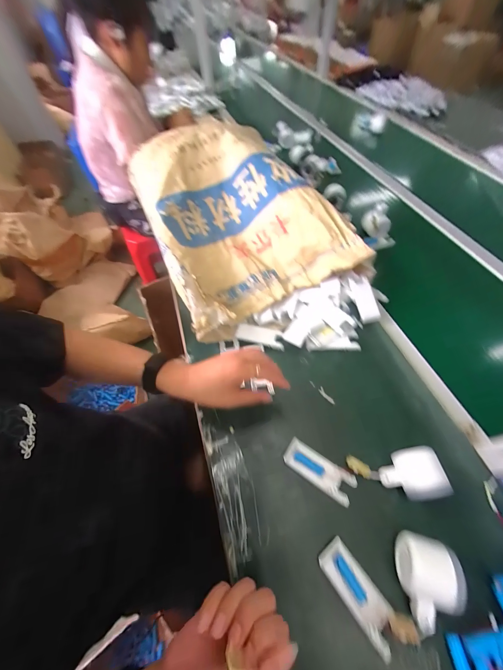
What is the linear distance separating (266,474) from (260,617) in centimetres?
16.3

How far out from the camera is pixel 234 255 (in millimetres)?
629

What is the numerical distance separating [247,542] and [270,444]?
13.3 centimetres

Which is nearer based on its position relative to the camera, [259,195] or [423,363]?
[423,363]

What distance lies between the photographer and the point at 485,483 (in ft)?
1.223

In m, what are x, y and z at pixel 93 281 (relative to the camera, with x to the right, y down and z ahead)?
(-1.243, -0.423, 1.969)

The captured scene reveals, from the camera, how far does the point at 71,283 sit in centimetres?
194.4

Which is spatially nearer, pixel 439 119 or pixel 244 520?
pixel 244 520

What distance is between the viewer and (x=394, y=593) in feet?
1.023

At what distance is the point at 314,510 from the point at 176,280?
480 millimetres

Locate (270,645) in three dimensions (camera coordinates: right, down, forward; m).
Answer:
(0.017, 0.277, 0.223)

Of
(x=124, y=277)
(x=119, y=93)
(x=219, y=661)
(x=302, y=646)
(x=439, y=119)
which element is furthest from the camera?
(x=124, y=277)

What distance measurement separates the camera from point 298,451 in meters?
0.401

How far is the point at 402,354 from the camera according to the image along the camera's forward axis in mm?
493

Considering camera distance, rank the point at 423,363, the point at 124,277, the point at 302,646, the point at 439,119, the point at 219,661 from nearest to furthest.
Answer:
the point at 219,661
the point at 302,646
the point at 423,363
the point at 439,119
the point at 124,277

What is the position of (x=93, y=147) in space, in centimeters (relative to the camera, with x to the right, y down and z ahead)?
(-62.3, -74.1, 98.5)

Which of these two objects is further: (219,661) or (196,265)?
(196,265)

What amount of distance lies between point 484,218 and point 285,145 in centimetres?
113.5

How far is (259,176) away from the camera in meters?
0.586

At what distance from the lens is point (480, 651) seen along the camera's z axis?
0.911ft

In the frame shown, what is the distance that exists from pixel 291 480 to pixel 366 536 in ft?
0.384

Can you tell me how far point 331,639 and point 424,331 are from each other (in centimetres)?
85.1

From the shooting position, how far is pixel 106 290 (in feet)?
6.463
